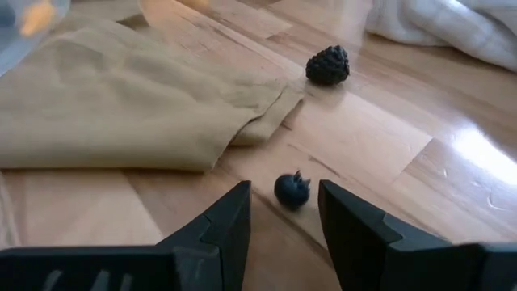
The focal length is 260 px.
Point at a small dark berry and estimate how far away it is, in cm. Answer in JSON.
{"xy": [291, 190], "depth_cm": 10.7}
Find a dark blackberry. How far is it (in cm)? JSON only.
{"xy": [327, 65], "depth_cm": 15.9}
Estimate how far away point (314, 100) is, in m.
0.160
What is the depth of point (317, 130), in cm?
14.4
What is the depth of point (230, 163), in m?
0.130
